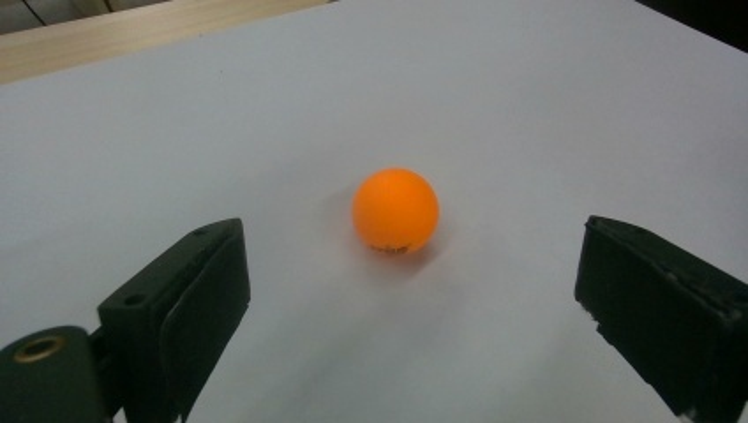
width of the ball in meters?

0.04 meters

